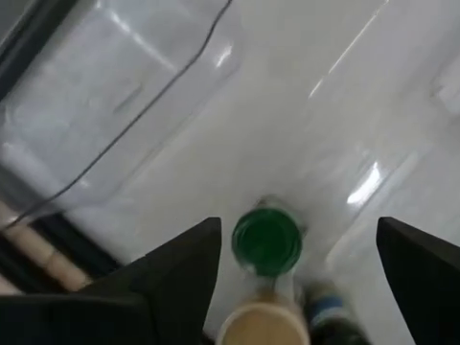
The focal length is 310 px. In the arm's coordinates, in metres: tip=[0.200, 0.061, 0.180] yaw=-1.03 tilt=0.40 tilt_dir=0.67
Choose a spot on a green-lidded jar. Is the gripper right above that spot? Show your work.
Green-lidded jar: at (268, 243)
Spot straight below the gripper: (294, 205)
Offset right in the picture ≈ -0.017 m
Offset up in the picture ≈ -0.019 m
Picture right, in the arm's axes = (cos(yaw), sin(yaw)) = (cos(-1.03), sin(-1.03)) = (0.515, -0.857)
Picture up, in the arm's axes = (-sin(yaw), cos(yaw)) = (0.857, 0.515)
Move = offset right × picture right + offset up × picture up = -0.017 × (0.515, -0.857) + (-0.019) × (0.857, 0.515) = (-0.025, 0.005) m
Goal = tip + move = (0.200, 0.061) + (-0.025, 0.005) = (0.175, 0.066) m
Distance to move = √((-0.025)² + 0.005²) = 0.025 m
Lined up (within 0.02 m)? 0.025 ≥ 0.02, so no
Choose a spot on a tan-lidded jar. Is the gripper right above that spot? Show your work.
Tan-lidded jar: at (262, 325)
Spot straight below the gripper: (294, 205)
Offset right in the picture ≈ -0.021 m
Offset up in the picture ≈ -0.069 m
Picture right, in the arm's axes = (cos(yaw), sin(yaw)) = (cos(-1.03), sin(-1.03)) = (0.515, -0.857)
Picture up, in the arm's axes = (-sin(yaw), cos(yaw)) = (0.857, 0.515)
Move = offset right × picture right + offset up × picture up = -0.021 × (0.515, -0.857) + (-0.069) × (0.857, 0.515) = (-0.070, -0.018) m
Goal = tip + move = (0.200, 0.061) + (-0.070, -0.018) = (0.130, 0.043) m
Distance to move = √((-0.070)² + (-0.018)²) = 0.072 m
Lined up (within 0.02 m)? 0.072 ≥ 0.02, so no
